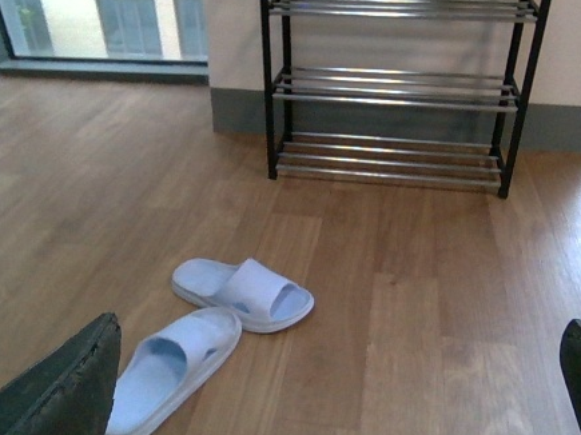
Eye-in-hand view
depth of the grey skirting at (x=231, y=112):
130 cm
depth to the slides at (x=172, y=371):
68 cm
depth to the surface at (x=210, y=240):
97 cm
